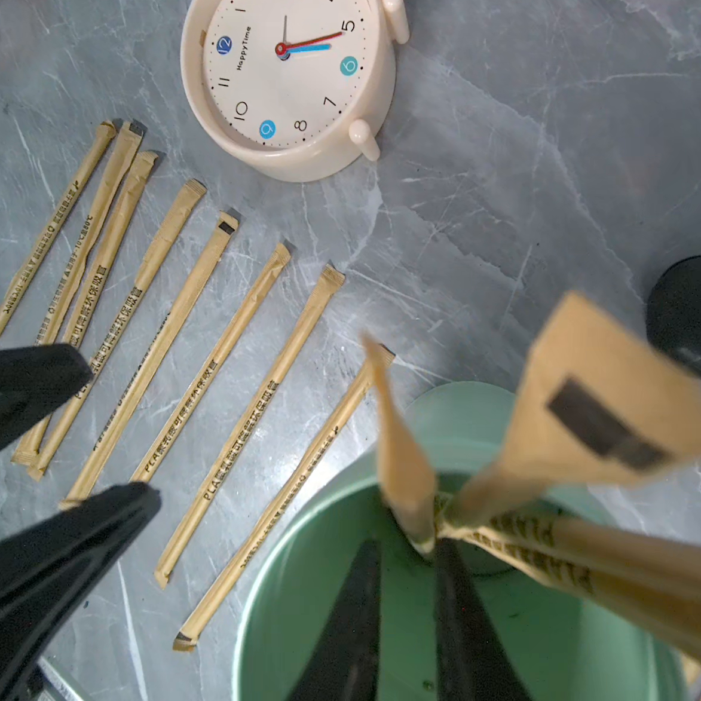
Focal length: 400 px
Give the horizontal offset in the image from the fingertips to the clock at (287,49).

Close to 6.4 cm left.

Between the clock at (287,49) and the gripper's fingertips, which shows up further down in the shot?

In the shot, the gripper's fingertips appear further down.

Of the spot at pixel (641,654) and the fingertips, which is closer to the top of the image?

The fingertips are closer to the top edge than the spot at pixel (641,654).

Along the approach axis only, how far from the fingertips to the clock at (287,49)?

21.0 cm more.

